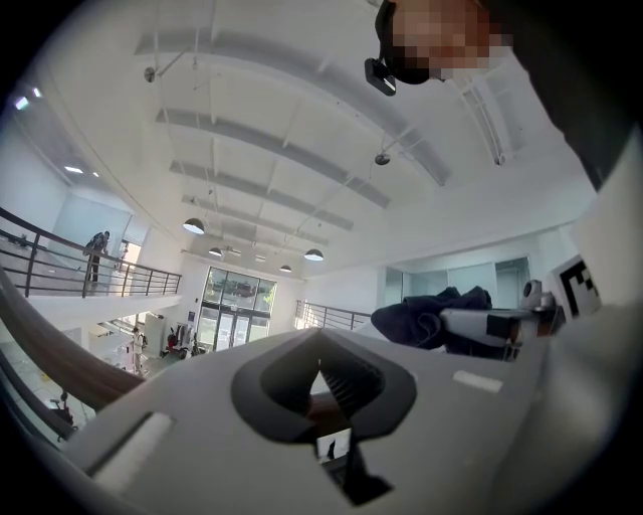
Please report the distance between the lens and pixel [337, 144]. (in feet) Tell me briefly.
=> Around 6 feet.
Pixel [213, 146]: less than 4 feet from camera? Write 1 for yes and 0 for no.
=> 0
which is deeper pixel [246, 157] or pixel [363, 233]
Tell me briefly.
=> Pixel [363, 233] is deeper.
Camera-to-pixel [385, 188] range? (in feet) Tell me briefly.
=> Maybe 8 feet.
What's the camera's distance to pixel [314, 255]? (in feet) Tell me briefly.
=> 10 feet, roughly.
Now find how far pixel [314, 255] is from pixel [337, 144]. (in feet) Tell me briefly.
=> About 6 feet, straight-line.
